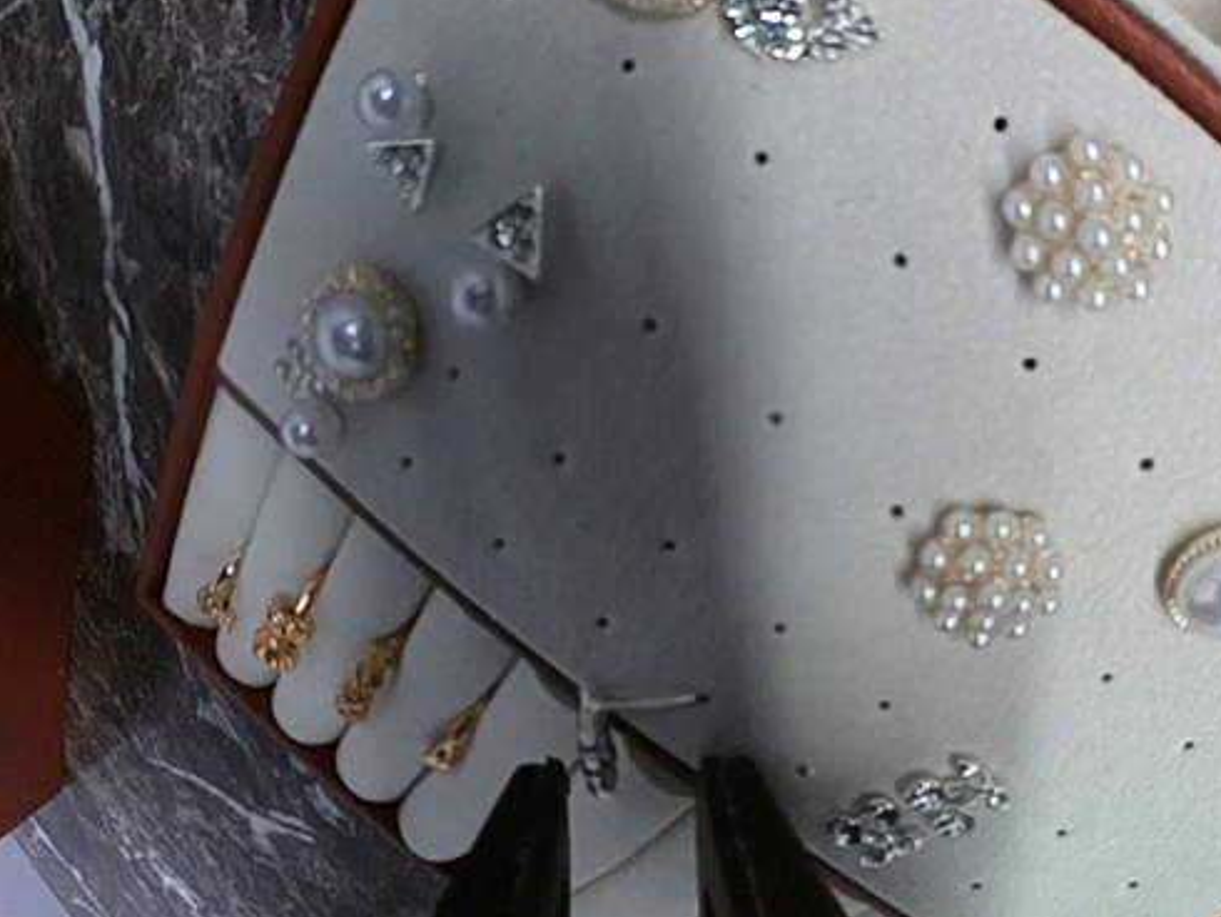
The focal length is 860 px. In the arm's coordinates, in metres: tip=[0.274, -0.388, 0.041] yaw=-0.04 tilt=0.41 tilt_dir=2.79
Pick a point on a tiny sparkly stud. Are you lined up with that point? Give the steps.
Tiny sparkly stud: pixel (988, 574)
Going straight down, the gripper lands at: (651, 769)
Offset right in the picture ≈ 0.035 m
Offset up in the picture ≈ 0.037 m
Picture right, in the arm's axes = (cos(yaw), sin(yaw)) = (cos(-0.04), sin(-0.04)) = (0.999, -0.040)
Picture up, in the arm's axes = (-sin(yaw), cos(yaw)) = (0.040, 0.999)
Move = offset right × picture right + offset up × picture up = 0.035 × (0.999, -0.040) + 0.037 × (0.040, 0.999) = (0.036, 0.036) m
Goal = tip + move = (0.274, -0.388) + (0.036, 0.036) = (0.310, -0.352) m
Distance to move = √(0.036² + 0.036²) = 0.051 m
Lined up (within 0.02 m)? 0.051 ≥ 0.02, so no
